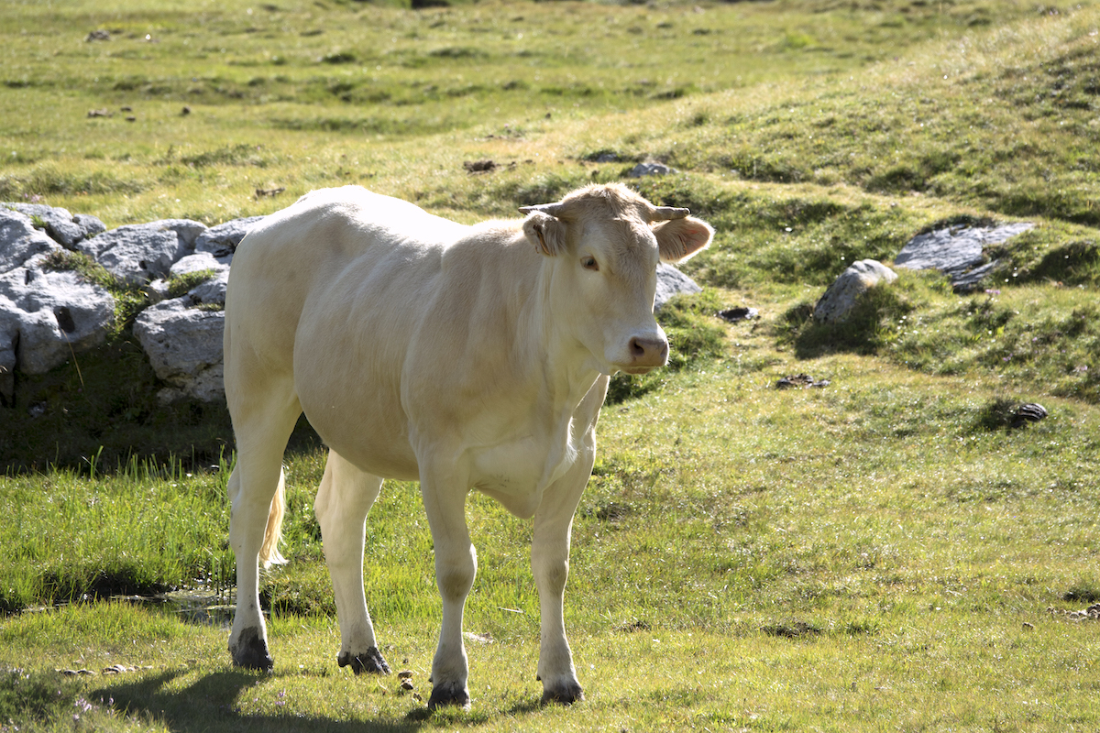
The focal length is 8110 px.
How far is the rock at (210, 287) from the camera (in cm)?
3070.0
